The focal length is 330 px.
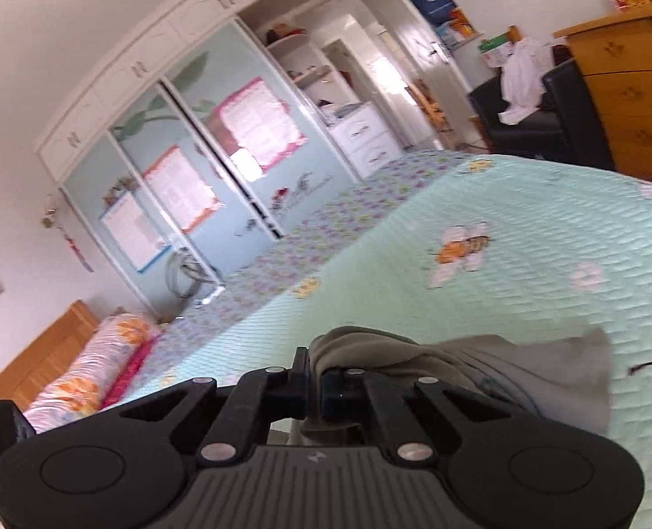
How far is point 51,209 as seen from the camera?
192.0cm

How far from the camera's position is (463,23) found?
183.9cm

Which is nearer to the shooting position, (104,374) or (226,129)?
(104,374)

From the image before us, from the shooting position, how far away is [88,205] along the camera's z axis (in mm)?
2322

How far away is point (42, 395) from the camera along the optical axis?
37.00 inches

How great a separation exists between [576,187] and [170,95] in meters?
2.609

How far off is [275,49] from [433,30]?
1.200m

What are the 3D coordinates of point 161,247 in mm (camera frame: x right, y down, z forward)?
(-1343, -148, 2504)

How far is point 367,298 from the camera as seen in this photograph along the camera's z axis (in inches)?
24.70

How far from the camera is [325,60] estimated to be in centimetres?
240.6

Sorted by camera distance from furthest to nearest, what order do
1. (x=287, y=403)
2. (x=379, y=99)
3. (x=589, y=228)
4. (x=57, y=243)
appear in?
1. (x=379, y=99)
2. (x=57, y=243)
3. (x=589, y=228)
4. (x=287, y=403)

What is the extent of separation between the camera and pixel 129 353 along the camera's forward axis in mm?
1442

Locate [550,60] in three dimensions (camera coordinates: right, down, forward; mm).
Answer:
(1112, -1021, 1137)

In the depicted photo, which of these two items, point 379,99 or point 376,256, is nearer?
point 376,256

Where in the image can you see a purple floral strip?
[317,216]

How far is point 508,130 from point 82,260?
293.4cm

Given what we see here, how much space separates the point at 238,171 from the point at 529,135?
1.943 meters

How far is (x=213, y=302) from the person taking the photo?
1.486 meters

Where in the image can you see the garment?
(518,369)
